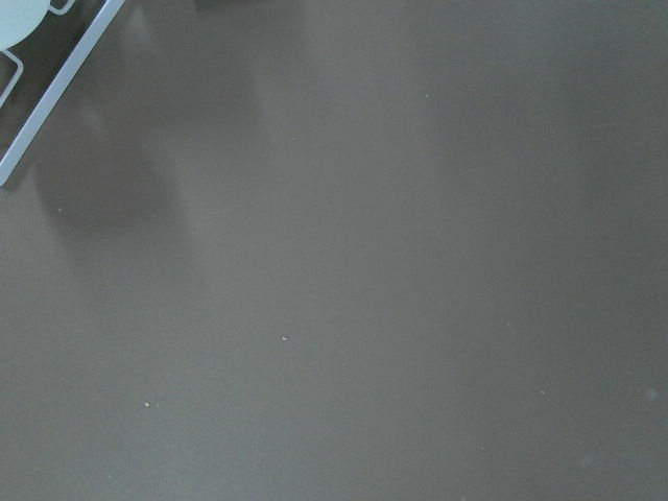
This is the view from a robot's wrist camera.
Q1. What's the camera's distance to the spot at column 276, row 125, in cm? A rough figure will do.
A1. 35

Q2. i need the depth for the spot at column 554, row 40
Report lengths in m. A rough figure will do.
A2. 0.35

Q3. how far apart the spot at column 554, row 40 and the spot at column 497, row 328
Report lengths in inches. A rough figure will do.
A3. 8

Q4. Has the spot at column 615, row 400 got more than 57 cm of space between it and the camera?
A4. No.

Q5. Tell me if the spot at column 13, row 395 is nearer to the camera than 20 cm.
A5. No.

